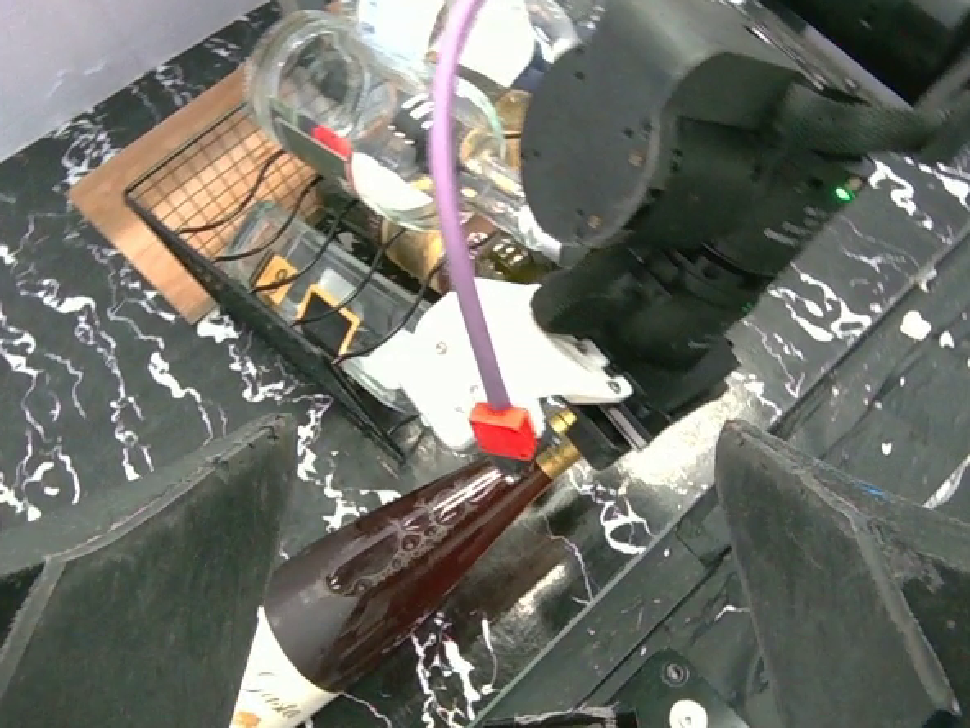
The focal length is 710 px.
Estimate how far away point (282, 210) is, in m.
0.51
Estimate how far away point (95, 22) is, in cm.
69.7
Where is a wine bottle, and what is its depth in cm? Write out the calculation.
Pixel: (361, 587)
Endpoints: (346, 527), (428, 614)
Apparent span = sqrt((428 - 346)^2 + (614 - 527)^2) = 120 px
True span ≈ 6.4 cm
Depth = focal length * true span / apparent span = 710 * 6.4 / 120 = 37.9 cm
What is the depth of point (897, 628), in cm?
7.9
